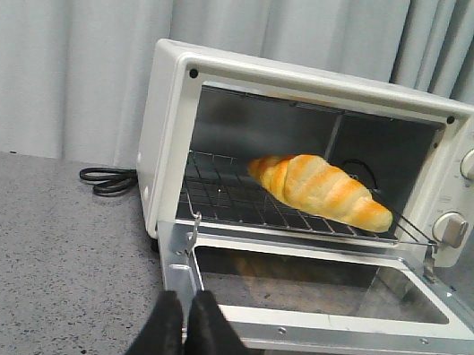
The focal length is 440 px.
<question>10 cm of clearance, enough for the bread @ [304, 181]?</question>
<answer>yes</answer>
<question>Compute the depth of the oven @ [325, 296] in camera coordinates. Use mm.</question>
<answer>Around 444 mm.</answer>
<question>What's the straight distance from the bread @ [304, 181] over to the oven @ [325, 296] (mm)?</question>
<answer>roughly 117 mm</answer>
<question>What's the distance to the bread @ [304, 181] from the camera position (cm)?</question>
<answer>It's 43.4 cm away.</answer>
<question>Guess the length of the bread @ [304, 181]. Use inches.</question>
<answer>Looks like 6.0 in.</answer>
